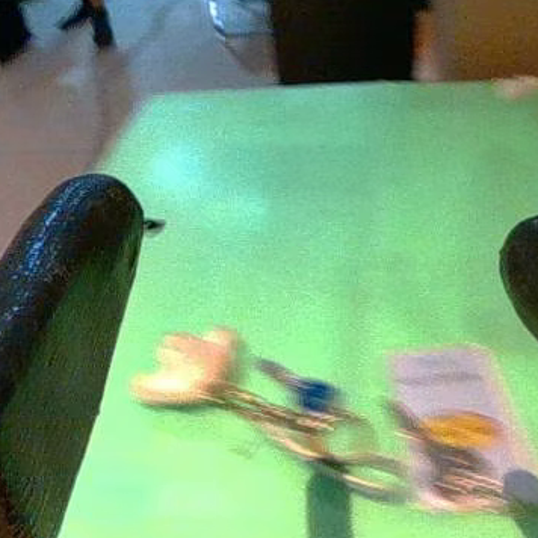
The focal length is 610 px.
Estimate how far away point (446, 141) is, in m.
0.463
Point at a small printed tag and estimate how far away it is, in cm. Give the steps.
Pixel: (452, 405)
Edge pixels: (409, 443), (511, 414)
Size in the image = √((511 − 409)² + (443 − 414)²) = 106 px
Real size ≈ 4.7 cm
Depth = focal length × real size / size in the image = 610 × 4.7 / 106 = 27.0 cm
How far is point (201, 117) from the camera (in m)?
0.537
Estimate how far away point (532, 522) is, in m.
0.227
